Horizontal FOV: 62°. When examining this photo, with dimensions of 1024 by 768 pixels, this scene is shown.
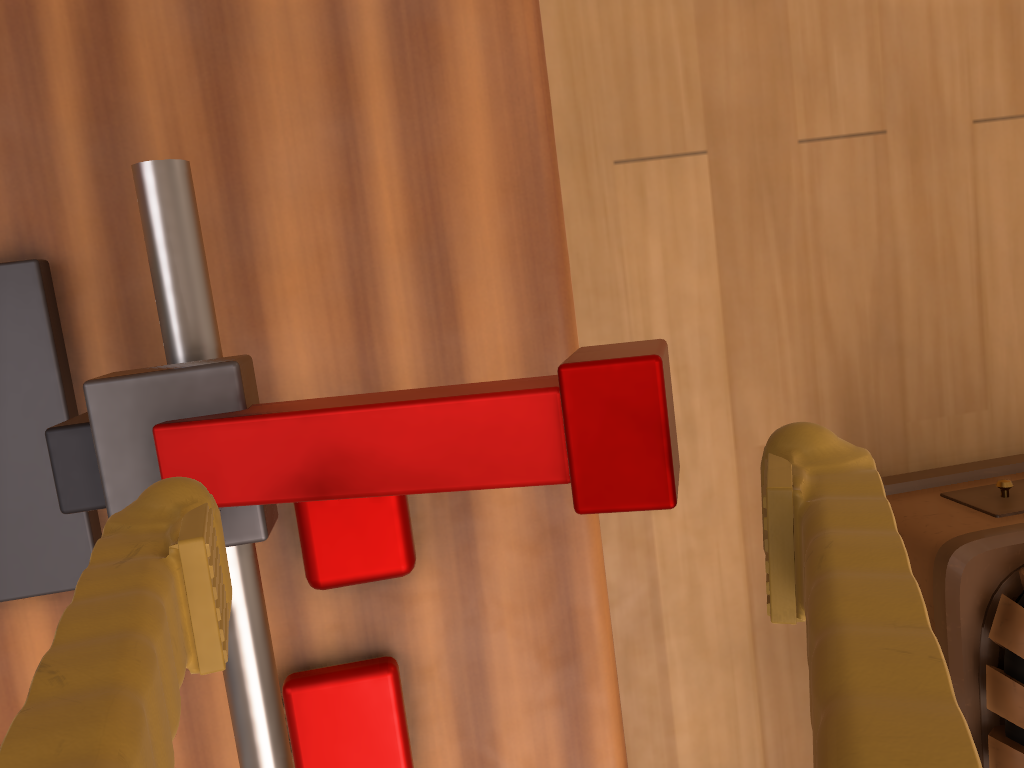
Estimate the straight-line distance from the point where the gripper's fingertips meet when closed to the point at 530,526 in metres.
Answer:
0.233

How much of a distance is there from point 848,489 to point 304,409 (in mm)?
152

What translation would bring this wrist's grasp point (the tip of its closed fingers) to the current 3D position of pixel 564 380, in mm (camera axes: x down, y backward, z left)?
(-38, 3, -19)

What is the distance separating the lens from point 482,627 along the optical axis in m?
0.462

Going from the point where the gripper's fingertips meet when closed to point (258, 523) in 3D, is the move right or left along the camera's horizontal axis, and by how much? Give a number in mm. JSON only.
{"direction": "left", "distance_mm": 77}

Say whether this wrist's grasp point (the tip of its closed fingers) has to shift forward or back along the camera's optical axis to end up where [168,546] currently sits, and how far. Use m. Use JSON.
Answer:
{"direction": "back", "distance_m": 0.036}

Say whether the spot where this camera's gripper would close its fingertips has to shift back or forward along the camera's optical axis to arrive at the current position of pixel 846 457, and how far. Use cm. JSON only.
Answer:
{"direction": "back", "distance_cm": 2.5}

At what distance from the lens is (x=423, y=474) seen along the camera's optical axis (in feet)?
0.813

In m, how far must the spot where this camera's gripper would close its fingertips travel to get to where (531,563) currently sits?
0.239

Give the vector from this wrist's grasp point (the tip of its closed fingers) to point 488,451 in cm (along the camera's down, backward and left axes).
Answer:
(-1.8, -1.2, 0.2)

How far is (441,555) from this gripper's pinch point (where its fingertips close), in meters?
0.233

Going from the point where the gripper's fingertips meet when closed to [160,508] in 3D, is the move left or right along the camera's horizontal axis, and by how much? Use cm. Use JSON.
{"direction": "left", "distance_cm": 8.1}

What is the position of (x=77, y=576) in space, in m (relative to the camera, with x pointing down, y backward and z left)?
(0.093, -0.416, 0.211)

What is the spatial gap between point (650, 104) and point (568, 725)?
0.966m

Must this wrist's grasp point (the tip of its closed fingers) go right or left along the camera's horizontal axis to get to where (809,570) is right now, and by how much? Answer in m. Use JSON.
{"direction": "right", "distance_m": 0.060}

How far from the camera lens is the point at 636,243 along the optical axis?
4.079ft

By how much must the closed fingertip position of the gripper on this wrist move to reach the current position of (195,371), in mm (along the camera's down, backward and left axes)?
(-41, -39, 95)

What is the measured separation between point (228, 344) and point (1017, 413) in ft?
4.354

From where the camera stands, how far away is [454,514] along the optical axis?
45.3 centimetres

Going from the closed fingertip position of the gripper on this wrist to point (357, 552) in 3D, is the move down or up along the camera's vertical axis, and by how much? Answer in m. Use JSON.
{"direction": "down", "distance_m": 0.045}
